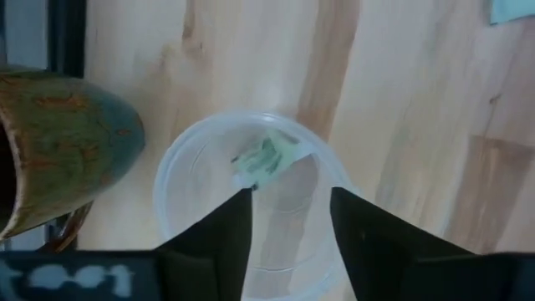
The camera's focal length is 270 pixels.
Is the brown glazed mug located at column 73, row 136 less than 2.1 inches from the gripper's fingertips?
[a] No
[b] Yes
a

